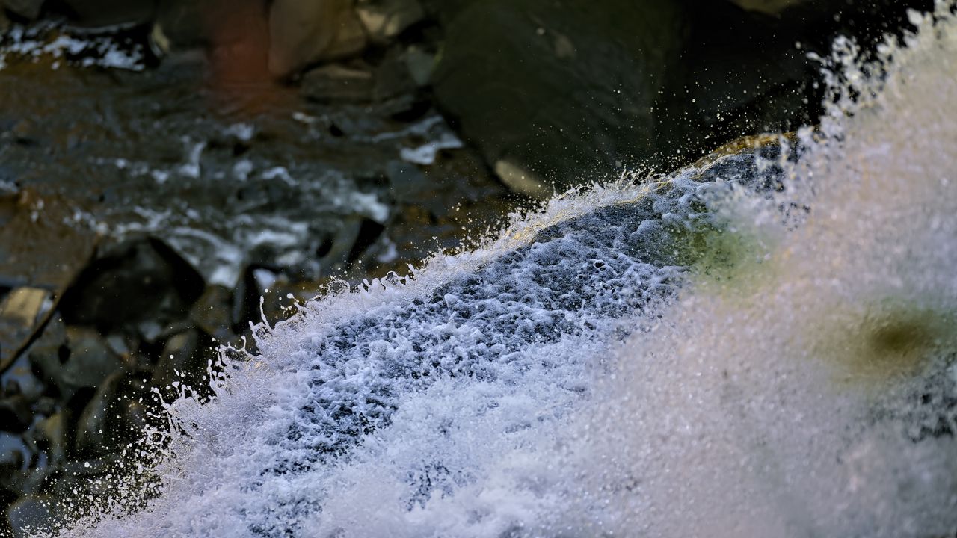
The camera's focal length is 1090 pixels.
Input: Please estimate the real-world length of the wet rock at (x=133, y=289), taking its longest visible dimension. Answer in a sentence.
Output: My estimate is 0.55 meters.
Input: Work out how far the wet rock at (x=133, y=289) is from the camera's viewpoint. Tell me briefly.
Output: Approximately 4.26 meters.
